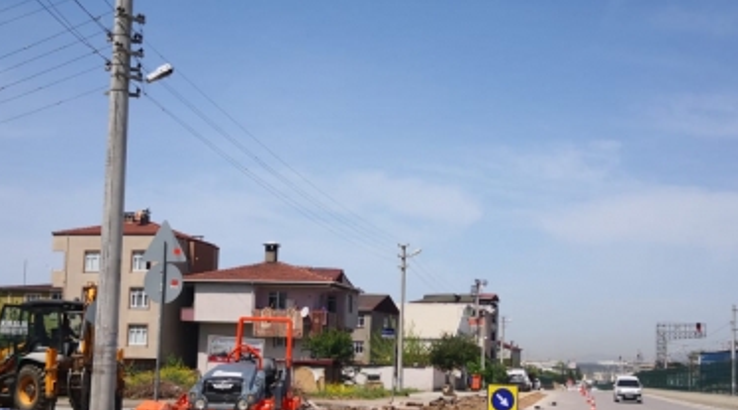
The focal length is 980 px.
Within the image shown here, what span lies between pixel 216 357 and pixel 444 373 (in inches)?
2388

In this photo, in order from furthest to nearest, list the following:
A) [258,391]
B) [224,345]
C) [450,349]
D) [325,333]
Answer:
1. [450,349]
2. [325,333]
3. [224,345]
4. [258,391]

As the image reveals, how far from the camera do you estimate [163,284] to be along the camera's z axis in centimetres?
1593

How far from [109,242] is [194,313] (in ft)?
143

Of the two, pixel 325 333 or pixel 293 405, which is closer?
pixel 293 405

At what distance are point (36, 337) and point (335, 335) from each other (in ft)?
130

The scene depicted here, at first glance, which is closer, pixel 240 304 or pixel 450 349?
pixel 240 304

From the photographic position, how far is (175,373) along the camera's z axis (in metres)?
44.9

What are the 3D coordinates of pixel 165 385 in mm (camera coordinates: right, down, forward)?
(-7903, 6985, 37815)

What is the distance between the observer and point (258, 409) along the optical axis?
15.2 metres

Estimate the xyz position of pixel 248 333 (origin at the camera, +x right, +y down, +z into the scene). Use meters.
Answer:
(-7.40, 7.90, 59.92)

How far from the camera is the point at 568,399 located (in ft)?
215

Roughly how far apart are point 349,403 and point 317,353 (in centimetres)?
2220

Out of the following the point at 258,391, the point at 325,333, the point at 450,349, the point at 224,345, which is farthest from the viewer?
the point at 450,349

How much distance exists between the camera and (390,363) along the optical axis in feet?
260

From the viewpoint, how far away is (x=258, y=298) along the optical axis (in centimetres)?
6284

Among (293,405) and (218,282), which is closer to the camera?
(293,405)

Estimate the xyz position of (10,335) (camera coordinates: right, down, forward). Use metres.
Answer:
(-8.22, 3.00, 22.51)

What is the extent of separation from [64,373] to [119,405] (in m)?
1.50

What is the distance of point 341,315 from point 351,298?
303cm

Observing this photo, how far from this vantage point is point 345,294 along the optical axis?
6748 centimetres

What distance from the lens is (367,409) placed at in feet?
110

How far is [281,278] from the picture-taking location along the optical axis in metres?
62.9
